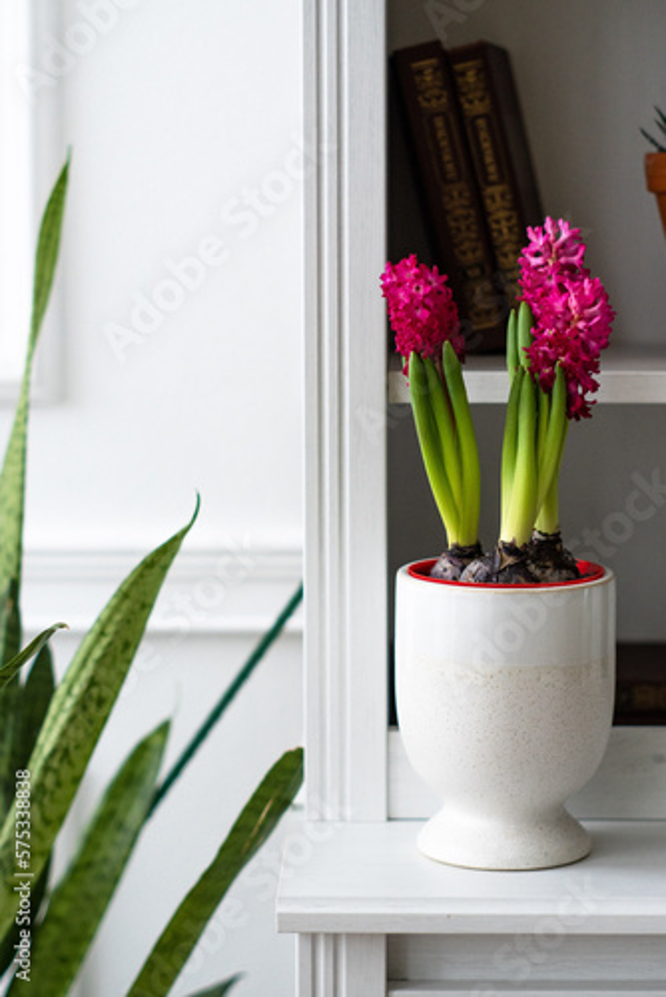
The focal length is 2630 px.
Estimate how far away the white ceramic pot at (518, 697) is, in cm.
147.9
